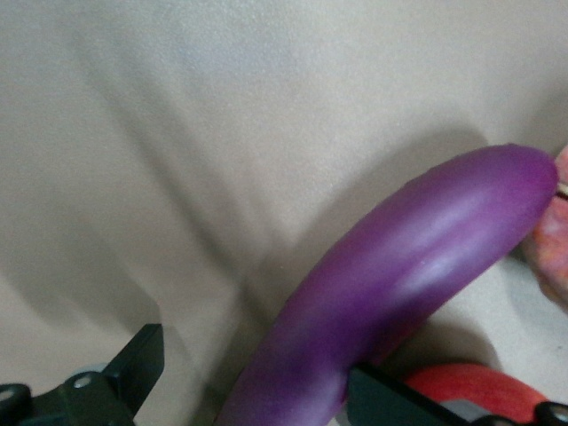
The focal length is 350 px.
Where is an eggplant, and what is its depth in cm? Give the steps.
Pixel: (399, 285)
Edge pixels: (338, 242), (418, 327)
Apparent span = sqrt((418 - 338)^2 + (327 - 242)^2) = 117 px
Actual span ≈ 3.8 cm
Depth = focal length * actual span / apparent span = 350 * 3.8 / 117 = 11.4 cm
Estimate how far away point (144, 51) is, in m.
0.124
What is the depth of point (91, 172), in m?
0.134
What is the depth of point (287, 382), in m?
0.114
